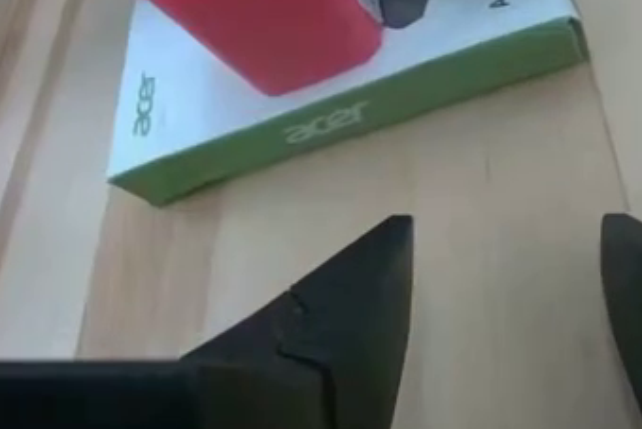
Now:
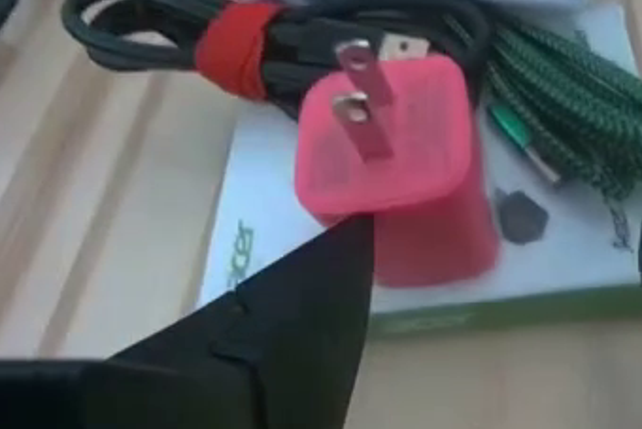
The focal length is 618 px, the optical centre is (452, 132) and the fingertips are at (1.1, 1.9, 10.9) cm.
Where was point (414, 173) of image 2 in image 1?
out of view
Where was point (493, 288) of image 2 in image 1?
[377, 71]
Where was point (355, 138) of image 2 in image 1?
out of view
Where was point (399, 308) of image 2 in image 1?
[289, 113]
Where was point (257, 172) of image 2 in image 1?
[159, 31]
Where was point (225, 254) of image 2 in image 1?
[131, 103]
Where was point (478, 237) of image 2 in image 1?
[341, 6]
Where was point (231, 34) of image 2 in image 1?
out of view
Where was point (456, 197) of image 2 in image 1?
out of view
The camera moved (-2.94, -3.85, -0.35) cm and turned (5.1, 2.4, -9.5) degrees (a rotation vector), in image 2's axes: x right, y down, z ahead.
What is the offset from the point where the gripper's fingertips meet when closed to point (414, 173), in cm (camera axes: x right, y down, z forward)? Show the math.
Same point in image 1: out of view, so can't triangulate
Estimated depth ~ 11.2 cm
Right of the camera = (x - centre x) * depth / focal length = (414 - 452) * 11.2 / 618 = -0.7 cm
Down from the camera = (y - centre y) * depth / focal length = (173 - 132) * 11.2 / 618 = 0.7 cm
Offset = (right, down, depth) - fingertips = (-0.7, 0.7, 11.2) - (1.1, 1.9, 10.9) = (-1.8, -1.2, 0.3) cm
If I closed now, would that point be between the fingertips? maybe
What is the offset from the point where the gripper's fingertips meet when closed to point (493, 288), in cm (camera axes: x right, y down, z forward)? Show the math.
Same point in image 1: (377, 71)
Lens distortion: small
Corrected for the turn = (377, 71) rotated by (-5.1, -2.4, 9.5) degrees = (358, 112)
Shift in y = 112 - 288 = -176 px
Pixels from centre = 112 - 132 = -20 px
Depth = (focal length * move down - pixels from centre * move ahead) / shift = (618 * (-3.85) - (-20) * (-0.35)) / (-176) = (-2379.3 - 7) / (-176) = -2386.3 / (-176) = 13.6 cm
Right of the camera = (x - centre x) * depth / focal length = (493 - 452) * 13.6 / 618 = 0.9 cm
Down from the camera = (y - centre y) * depth / focal length = (288 - 132) * 13.6 / 618 = 3.4 cm
Offset = (right, down, depth) - fingertips = (0.9, 3.4, 13.6) - (1.1, 1.9, 10.9) = (-0.2, 1.5, 2.7) cm
If I closed now, would that point be between the fingertips? no
